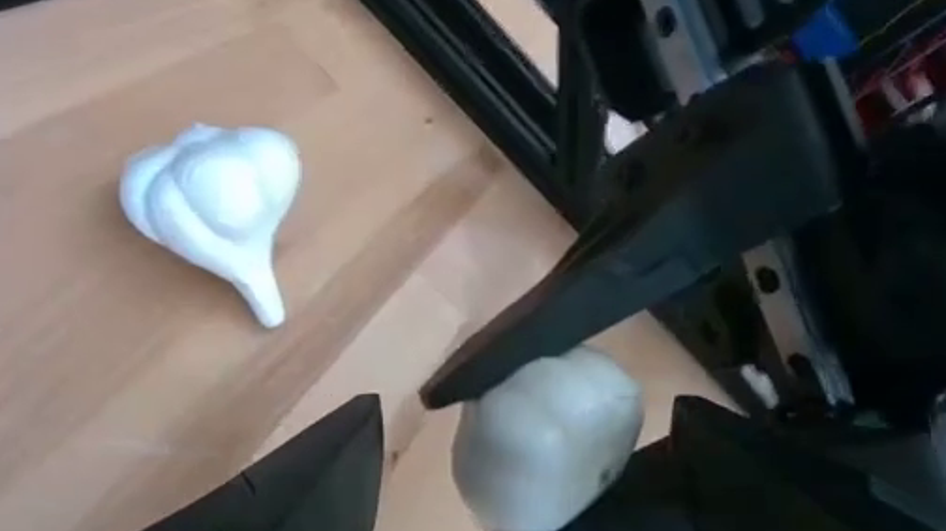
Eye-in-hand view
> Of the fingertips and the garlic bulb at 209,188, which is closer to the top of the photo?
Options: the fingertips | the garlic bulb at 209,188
the garlic bulb at 209,188
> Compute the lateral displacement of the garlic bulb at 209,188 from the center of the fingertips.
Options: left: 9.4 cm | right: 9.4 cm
left: 9.4 cm
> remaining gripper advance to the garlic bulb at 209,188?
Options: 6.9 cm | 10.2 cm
10.2 cm
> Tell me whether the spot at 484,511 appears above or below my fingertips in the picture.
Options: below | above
below
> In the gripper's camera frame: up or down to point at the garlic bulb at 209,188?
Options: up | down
up
